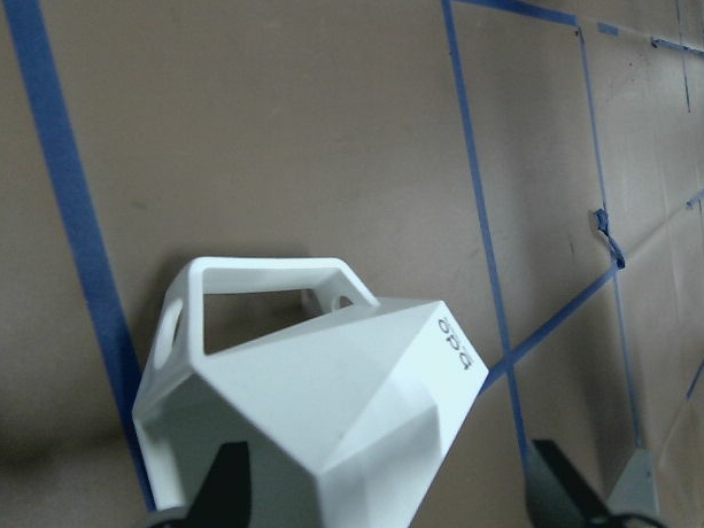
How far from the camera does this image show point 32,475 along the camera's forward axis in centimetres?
14.5

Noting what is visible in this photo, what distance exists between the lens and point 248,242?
203 mm

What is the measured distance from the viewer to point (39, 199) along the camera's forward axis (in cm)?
15.1

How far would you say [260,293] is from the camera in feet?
0.672

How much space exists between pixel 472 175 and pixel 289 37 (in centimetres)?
15.2

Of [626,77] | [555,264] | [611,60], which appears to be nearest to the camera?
[555,264]

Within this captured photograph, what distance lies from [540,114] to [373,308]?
0.944ft

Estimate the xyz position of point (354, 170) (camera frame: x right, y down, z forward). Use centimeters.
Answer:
(0.1, -4.4, 24.9)

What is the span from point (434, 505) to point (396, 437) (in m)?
0.162

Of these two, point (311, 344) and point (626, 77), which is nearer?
point (311, 344)

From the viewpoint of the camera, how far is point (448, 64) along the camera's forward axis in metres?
0.317

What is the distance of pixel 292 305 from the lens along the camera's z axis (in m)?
0.216

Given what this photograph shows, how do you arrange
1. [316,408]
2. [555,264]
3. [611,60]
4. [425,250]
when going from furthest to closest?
[611,60]
[555,264]
[425,250]
[316,408]

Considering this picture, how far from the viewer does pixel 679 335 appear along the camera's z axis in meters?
0.712

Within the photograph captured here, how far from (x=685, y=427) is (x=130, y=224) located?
30.55 inches

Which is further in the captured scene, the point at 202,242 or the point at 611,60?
the point at 611,60

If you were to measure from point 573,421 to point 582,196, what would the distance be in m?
0.194

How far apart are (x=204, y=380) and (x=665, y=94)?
0.811m

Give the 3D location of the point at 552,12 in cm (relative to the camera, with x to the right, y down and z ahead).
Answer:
(16.9, -21.2, 44.4)

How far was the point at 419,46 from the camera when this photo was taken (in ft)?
0.970

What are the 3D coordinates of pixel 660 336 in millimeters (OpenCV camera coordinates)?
(374, 88, 641)

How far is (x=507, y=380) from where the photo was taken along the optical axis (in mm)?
349

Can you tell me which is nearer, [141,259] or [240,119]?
[141,259]
